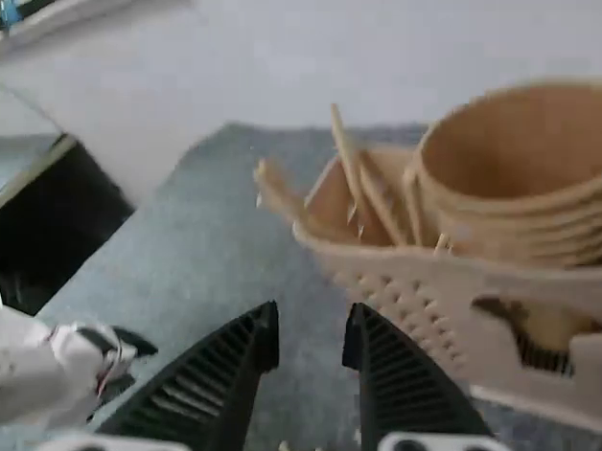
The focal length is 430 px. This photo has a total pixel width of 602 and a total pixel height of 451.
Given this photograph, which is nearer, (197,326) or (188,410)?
(188,410)

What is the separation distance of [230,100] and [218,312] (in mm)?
351

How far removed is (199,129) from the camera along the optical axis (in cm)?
76.7

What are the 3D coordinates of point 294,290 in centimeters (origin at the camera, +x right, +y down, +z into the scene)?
(-0.6, 6.2, 41.5)

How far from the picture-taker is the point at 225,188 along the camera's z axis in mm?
589

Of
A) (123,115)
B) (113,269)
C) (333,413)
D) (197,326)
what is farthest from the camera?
(123,115)

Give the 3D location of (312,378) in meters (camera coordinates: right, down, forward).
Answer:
(0.009, 0.119, 0.339)

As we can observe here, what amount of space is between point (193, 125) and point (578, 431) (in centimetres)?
69.3

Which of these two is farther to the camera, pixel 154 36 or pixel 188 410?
pixel 154 36

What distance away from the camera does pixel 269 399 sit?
34.6 cm

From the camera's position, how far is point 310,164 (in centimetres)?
53.7

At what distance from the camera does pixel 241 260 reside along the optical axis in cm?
47.8

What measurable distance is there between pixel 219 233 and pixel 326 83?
224 mm

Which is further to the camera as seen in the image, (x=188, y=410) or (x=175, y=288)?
(x=175, y=288)

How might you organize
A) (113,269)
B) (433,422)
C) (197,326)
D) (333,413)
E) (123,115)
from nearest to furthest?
1. (433,422)
2. (333,413)
3. (197,326)
4. (113,269)
5. (123,115)

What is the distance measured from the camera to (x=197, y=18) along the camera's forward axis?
557 mm

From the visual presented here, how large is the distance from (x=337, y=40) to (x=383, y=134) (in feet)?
0.403

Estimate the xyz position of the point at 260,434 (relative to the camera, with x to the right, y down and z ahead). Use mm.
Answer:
(-31, 158, 331)

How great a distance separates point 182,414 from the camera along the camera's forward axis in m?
0.082

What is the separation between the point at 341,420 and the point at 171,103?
0.616m

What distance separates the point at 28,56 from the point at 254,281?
0.785 metres

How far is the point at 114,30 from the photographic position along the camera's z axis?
66.9 centimetres

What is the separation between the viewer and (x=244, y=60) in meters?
0.574
